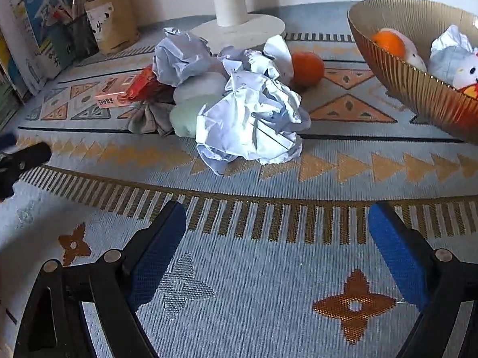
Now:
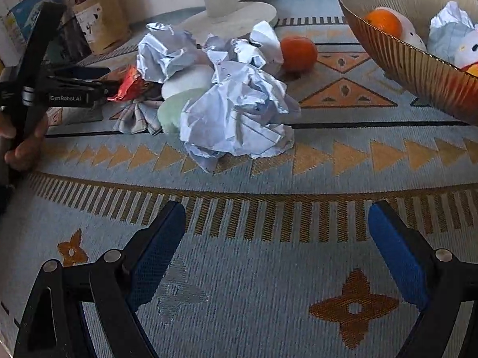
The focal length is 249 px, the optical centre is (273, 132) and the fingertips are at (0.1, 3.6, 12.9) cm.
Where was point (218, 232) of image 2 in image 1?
[227, 232]
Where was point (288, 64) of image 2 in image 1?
[297, 78]
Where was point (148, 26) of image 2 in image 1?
[164, 30]
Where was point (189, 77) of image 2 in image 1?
[201, 83]
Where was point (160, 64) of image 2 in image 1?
[175, 68]
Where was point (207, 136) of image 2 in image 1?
[222, 140]
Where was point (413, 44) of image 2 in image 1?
[415, 65]
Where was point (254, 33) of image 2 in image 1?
[267, 45]
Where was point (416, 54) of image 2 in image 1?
[418, 75]
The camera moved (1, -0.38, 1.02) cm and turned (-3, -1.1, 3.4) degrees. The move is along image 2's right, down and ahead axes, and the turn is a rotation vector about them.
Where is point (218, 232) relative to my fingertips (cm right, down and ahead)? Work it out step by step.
Match in image 1: (227, 232)
Lens distortion: too large to triangulate
Depth by eye ≈ 13.4 cm
Right of the camera ≈ -3.2 cm
Down from the camera ≈ 5.8 cm
Offset = (right, down, depth) − fingertips = (-3.2, 5.8, 13.4) − (0.1, 3.6, 12.9) = (-3.3, 2.2, 0.5) cm
Between the fingers? no
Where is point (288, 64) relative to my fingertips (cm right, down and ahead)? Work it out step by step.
Match in image 1: (297, 78)
Lens distortion: small
With the camera's turn undone = (297, 78) rotated by (3, 1.1, -3.4) degrees = (298, 63)
Parallax in x = 298 − 288 = 10 px
Pixels from centre = 298 − 273 = 25 px
Depth = (focal length × move right − pixels from centre × move ahead) / parallax = (249 × 1 − 25 × 1.02) / 10 = (249 − 25.5) / 10 = 223.5 / 10 = 22.4 cm
Right of the camera ≈ 1.4 cm
Down from the camera ≈ -6.3 cm
Offset = (right, down, depth) − fingertips = (1.4, -6.3, 22.4) − (0.1, 3.6, 12.9) = (1.3, -9.9, 9.5) cm
Between the fingers? no
